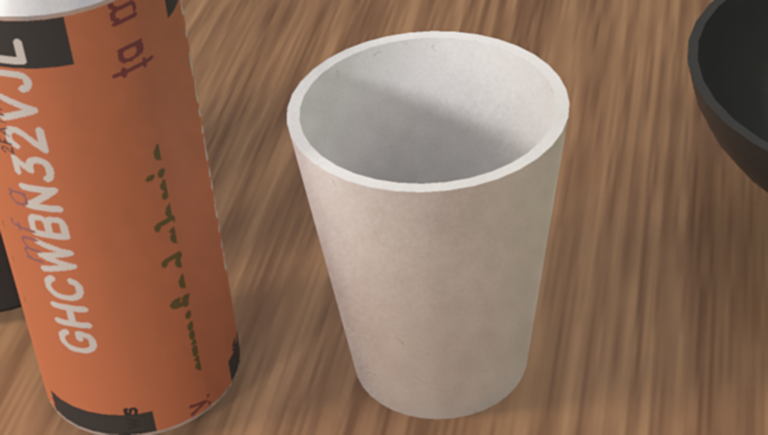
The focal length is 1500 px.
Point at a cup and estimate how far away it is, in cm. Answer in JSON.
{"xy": [433, 246], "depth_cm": 34.5}
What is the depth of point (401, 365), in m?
0.379
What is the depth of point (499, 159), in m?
0.393
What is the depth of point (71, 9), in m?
0.311
